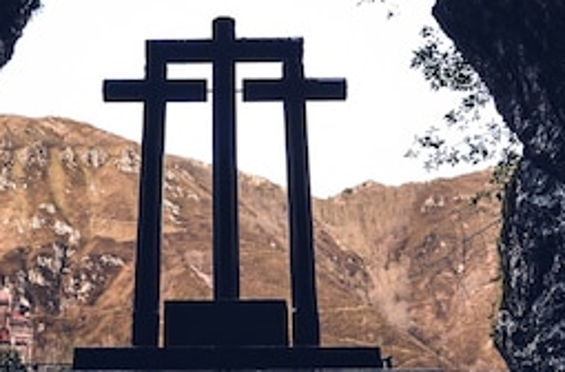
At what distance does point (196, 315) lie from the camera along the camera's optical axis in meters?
11.3

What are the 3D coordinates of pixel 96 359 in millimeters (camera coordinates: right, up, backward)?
(-2393, -2207, -10172)

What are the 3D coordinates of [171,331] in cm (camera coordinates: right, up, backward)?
(-157, -201, -1119)

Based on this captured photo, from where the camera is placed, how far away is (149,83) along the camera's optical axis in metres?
13.6

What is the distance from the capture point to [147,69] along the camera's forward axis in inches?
539

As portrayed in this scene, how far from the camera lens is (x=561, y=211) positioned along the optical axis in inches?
411

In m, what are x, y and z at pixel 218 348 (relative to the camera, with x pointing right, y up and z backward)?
(-0.86, -2.10, -10.46)

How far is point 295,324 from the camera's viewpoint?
41.3 feet

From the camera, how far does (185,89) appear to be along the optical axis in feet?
45.1

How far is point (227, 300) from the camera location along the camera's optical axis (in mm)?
12602

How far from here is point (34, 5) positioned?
1334 cm

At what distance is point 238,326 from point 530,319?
399 cm

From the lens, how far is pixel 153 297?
12560 mm
